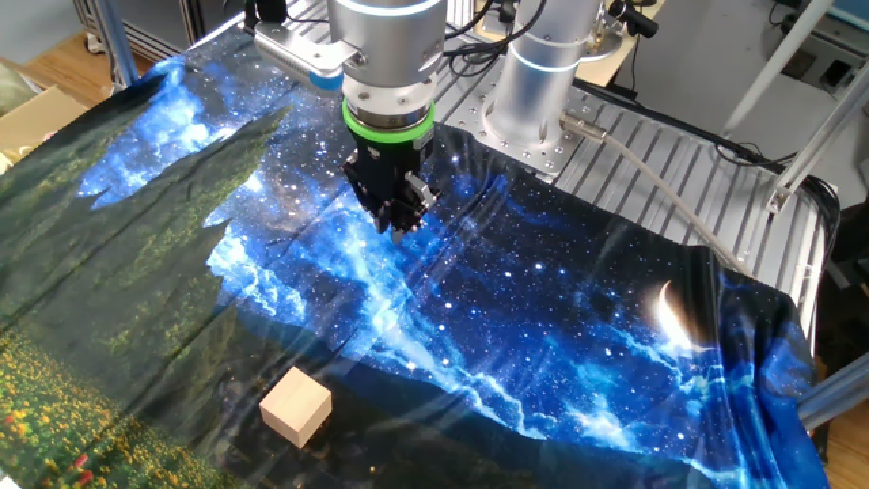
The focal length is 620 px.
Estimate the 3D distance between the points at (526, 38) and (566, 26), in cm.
7.2
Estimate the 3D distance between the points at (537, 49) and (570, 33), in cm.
5.9
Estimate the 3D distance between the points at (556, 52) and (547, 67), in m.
0.030
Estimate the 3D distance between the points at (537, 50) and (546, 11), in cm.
6.8
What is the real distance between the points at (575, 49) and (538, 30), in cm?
7.1
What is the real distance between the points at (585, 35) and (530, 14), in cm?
9.8
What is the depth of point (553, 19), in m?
0.948
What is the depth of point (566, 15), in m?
0.939
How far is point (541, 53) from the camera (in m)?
0.997
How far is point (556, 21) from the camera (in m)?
0.948
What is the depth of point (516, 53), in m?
1.033
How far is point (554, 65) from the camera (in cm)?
101.1
